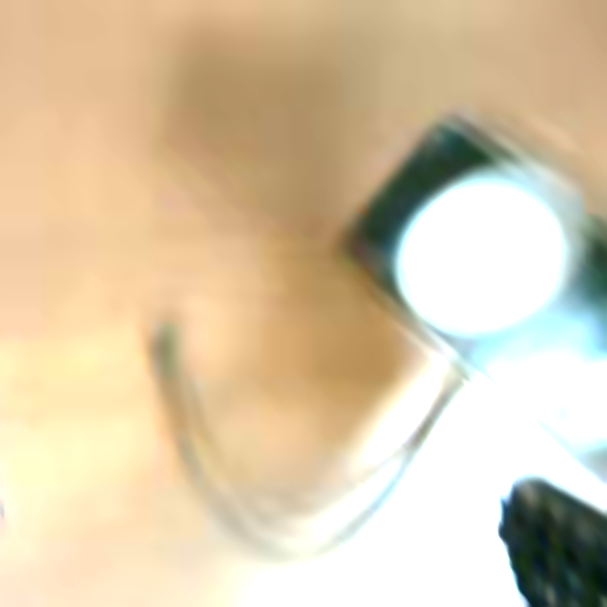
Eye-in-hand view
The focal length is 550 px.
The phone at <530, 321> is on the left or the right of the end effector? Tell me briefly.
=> Hmm, right.
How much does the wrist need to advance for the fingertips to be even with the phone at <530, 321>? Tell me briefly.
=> 11.2 cm along the approach axis.
